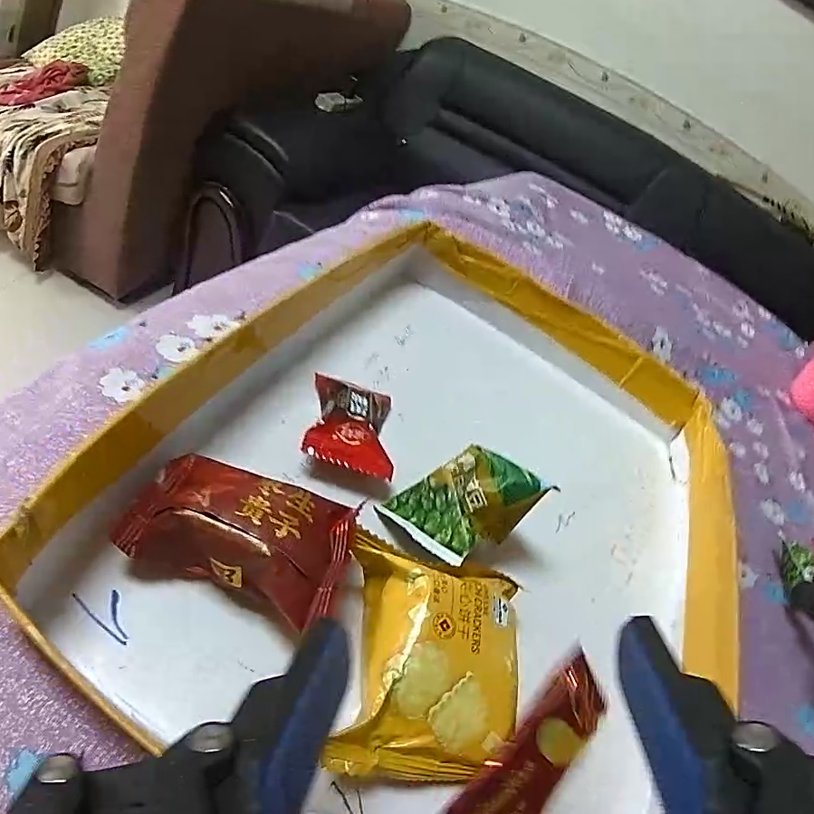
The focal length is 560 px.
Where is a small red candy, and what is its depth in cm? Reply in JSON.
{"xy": [348, 433], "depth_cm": 21.5}
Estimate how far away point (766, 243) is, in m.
1.359
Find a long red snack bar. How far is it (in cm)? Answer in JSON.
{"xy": [524, 772], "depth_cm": 16.7}
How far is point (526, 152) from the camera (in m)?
1.368
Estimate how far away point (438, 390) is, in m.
0.284
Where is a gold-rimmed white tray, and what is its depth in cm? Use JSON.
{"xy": [714, 541], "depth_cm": 26.1}
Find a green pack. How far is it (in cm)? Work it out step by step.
Pixel: (465, 501)
Opposite edges: (423, 542), (506, 458)
Size in pixels = √((506 − 423)² + (542 − 458)²) = 118 px
Physical size ≈ 4.5 cm
Distance from the camera = focal length × physical size / size in pixels = 560 × 4.5 / 118 = 21.4 cm
